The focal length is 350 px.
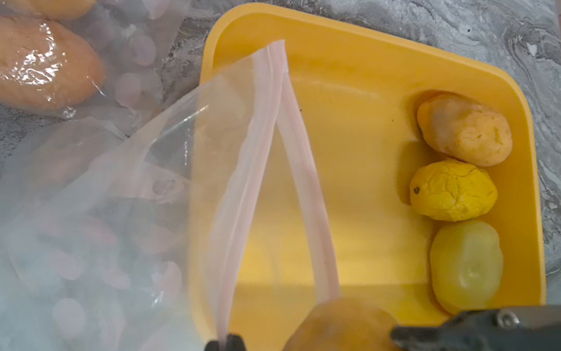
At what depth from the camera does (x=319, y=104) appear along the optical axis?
1.177 feet

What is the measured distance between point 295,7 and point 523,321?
328mm

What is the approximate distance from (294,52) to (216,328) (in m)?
0.262

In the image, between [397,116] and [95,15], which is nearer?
[95,15]

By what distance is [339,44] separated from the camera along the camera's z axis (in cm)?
31.0

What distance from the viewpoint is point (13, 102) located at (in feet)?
0.662

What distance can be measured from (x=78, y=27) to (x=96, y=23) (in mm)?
15

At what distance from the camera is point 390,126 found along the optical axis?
15.75 inches

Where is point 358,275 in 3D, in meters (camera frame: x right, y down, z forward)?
(0.073, 0.091, 0.365)

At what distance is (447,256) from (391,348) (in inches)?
12.21

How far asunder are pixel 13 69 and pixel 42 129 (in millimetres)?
58

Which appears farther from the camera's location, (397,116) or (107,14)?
(397,116)

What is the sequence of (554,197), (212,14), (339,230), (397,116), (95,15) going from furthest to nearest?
(554,197) > (397,116) > (339,230) > (212,14) > (95,15)

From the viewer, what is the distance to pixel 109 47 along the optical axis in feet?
0.879

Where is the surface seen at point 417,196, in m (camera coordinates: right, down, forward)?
(0.134, 0.019, 0.380)

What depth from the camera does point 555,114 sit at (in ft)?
1.795

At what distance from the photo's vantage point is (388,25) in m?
0.416

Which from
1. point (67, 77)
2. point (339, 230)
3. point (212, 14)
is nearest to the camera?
point (67, 77)

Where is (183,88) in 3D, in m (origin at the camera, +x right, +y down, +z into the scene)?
(-0.087, -0.072, 0.296)

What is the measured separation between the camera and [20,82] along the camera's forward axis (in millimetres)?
196

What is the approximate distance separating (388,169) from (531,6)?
1.184ft

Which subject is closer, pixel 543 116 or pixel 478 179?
pixel 478 179

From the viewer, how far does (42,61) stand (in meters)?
0.201
